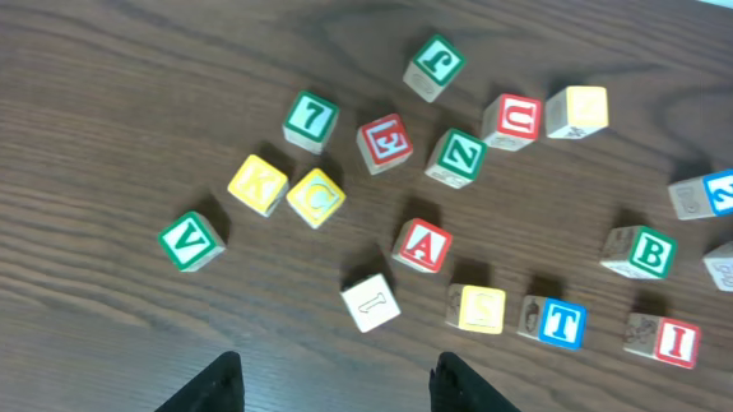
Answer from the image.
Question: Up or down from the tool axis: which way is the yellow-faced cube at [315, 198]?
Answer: For pointing at the yellow-faced cube at [315, 198], the required vertical shift in gripper coordinates is down.

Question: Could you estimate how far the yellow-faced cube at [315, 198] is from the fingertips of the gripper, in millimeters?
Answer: 195 millimeters.

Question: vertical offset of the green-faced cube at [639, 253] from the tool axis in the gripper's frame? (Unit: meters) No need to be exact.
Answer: The up/down move of the end effector in its own frame that lines it up with the green-faced cube at [639, 253] is 0.07 meters down.

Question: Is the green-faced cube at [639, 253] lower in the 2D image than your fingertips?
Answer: No.

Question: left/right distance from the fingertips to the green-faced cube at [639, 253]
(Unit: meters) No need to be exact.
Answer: Roughly 0.22 meters right for the green-faced cube at [639, 253].

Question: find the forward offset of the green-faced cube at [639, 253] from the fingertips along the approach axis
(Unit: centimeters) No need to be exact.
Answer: Around 18 centimeters forward.

